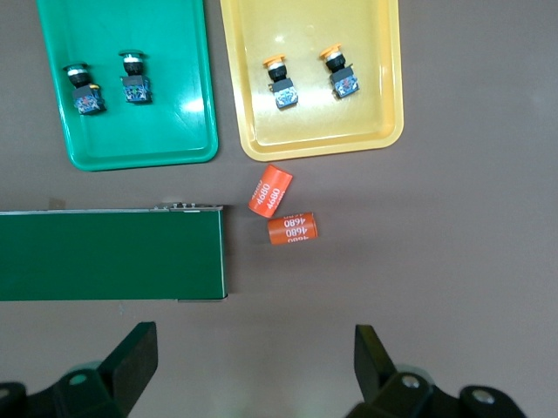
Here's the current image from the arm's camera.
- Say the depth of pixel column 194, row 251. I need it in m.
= 0.545
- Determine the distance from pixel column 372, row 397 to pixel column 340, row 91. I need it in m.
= 0.493
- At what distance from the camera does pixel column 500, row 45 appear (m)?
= 0.536
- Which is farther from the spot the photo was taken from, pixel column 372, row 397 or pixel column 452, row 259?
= pixel column 452, row 259
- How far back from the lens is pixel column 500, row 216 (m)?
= 0.592
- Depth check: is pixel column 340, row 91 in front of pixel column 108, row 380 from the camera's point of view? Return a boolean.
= false
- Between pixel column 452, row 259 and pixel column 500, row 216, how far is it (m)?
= 0.113
